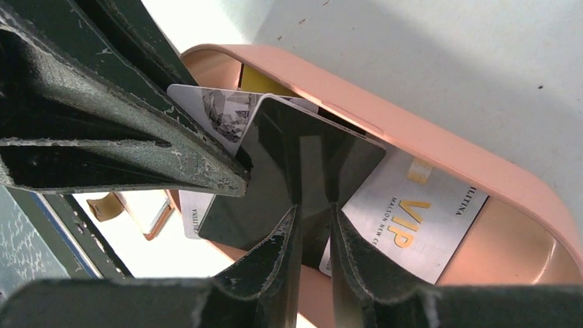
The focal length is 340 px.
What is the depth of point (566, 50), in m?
0.114
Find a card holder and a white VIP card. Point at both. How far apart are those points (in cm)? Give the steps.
Card holder: at (519, 248), depth ~ 13.6 cm
White VIP card: at (412, 209), depth ~ 14.8 cm
Offset in the image plane ~ 4.2 cm
Depth offset = 14.8 - 13.6 = 1.2 cm
Straight-line distance = sqrt(offset in the image plane**2 + depth offset**2) = sqrt(4.2**2 + 1.2**2) = 4.4 cm
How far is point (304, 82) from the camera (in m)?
0.129
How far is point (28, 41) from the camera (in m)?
0.081
